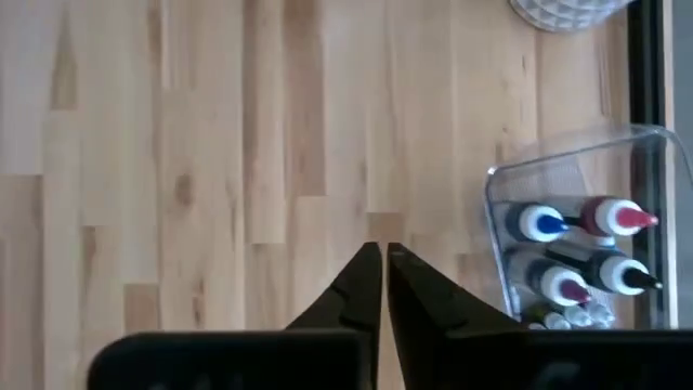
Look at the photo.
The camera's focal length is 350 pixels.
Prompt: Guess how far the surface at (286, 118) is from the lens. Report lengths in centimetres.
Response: About 37.1 centimetres.

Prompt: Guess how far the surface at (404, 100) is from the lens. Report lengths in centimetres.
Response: About 36.8 centimetres.

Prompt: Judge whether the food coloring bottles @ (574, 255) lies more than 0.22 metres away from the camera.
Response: Yes.

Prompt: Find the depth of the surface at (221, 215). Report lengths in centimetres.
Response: About 37.2 centimetres.

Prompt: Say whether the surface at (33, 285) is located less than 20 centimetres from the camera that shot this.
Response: No.

